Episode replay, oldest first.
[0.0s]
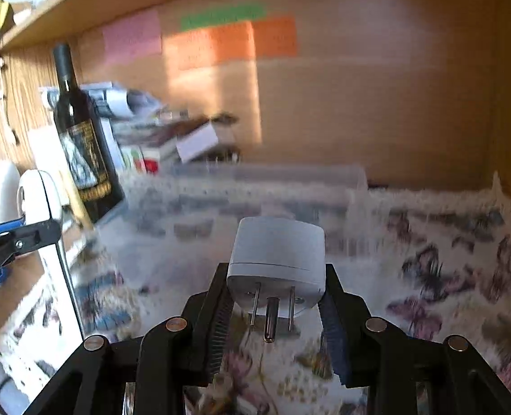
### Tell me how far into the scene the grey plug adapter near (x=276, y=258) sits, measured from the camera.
~3.9 inches

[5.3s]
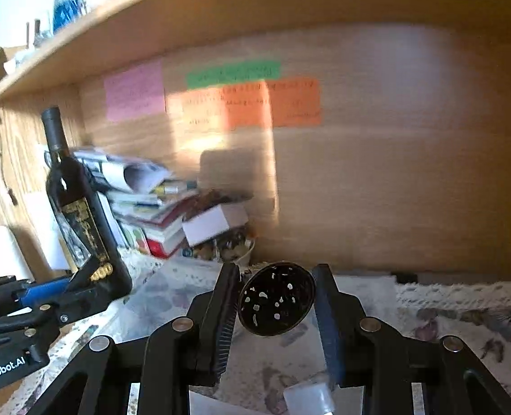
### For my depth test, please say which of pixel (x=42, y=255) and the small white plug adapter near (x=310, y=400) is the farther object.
pixel (x=42, y=255)

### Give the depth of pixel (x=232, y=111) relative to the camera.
~14.3 inches

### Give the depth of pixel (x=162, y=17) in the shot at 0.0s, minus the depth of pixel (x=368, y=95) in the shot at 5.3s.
3.3 inches

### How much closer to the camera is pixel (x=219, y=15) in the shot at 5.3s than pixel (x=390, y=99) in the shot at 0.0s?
5.8 inches

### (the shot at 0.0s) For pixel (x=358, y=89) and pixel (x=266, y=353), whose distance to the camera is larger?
pixel (x=358, y=89)

